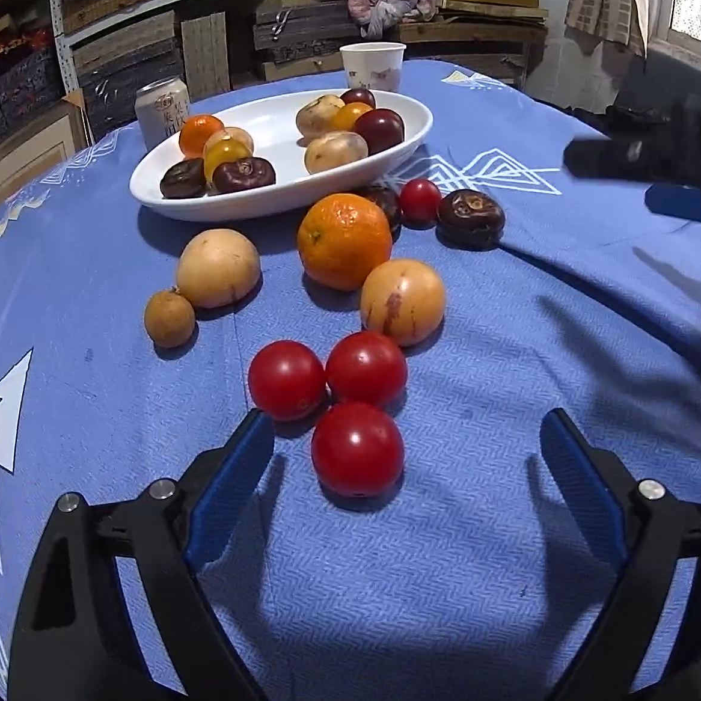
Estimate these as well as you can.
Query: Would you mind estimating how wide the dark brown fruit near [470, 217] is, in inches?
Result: 1.5in
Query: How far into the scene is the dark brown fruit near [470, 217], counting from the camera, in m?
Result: 0.204m
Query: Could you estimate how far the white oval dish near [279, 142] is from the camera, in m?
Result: 0.307m
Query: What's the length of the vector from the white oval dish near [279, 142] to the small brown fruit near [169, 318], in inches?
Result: 9.0in
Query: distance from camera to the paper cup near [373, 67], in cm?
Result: 32.7cm
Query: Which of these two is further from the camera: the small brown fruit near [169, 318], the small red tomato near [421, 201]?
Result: The small red tomato
